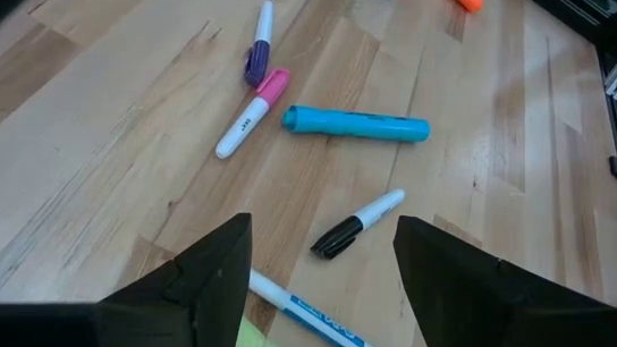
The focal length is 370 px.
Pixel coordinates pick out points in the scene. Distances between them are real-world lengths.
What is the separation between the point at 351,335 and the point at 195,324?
0.162 m

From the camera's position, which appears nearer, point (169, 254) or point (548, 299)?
point (548, 299)

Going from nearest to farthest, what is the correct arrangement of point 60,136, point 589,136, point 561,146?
point 60,136 → point 561,146 → point 589,136

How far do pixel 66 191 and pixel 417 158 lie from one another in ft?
0.799

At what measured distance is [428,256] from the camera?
8.8 centimetres

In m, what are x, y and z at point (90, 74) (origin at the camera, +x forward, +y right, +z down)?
(0.213, -0.132, -0.060)

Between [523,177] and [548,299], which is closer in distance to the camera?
[548,299]

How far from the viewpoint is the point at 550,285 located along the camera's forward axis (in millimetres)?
68

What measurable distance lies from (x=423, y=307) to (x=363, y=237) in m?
0.155

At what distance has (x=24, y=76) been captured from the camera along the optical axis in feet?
0.644

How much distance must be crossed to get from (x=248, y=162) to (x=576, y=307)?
0.635 feet

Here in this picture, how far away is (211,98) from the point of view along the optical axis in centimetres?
24.2

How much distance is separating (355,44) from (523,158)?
0.646ft

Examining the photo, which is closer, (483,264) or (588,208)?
(483,264)

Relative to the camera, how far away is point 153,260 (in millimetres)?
186

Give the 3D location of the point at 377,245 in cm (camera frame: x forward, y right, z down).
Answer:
(24.7, 4.5, 4.8)

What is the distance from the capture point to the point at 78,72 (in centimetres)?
21.1

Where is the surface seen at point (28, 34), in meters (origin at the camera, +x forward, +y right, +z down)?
(0.207, -0.166, -0.082)

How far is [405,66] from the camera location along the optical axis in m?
0.347

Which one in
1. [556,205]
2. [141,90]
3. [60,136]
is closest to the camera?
[60,136]

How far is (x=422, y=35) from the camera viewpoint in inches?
15.03

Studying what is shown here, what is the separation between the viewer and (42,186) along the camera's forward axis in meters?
0.178

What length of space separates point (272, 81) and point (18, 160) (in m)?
0.156
